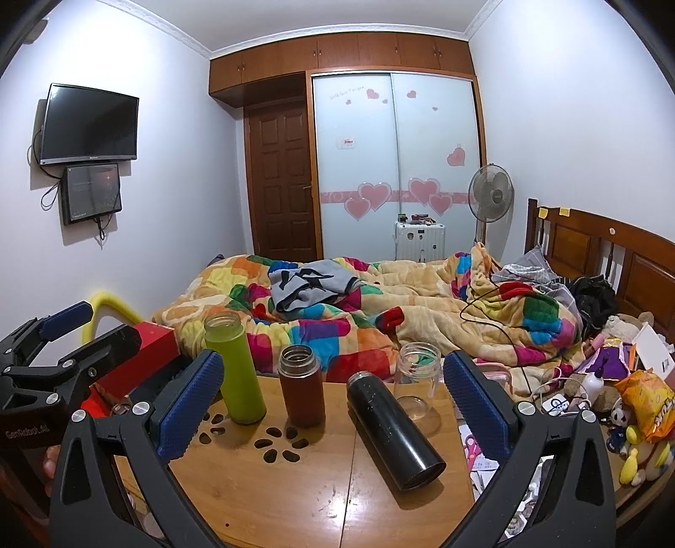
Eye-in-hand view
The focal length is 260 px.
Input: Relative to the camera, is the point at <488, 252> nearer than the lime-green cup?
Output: no
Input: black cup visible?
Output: yes
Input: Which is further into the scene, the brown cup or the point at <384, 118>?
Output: point at <384, 118>
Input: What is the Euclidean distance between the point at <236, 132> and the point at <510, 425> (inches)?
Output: 130.9
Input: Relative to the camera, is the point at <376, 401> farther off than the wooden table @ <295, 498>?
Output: yes
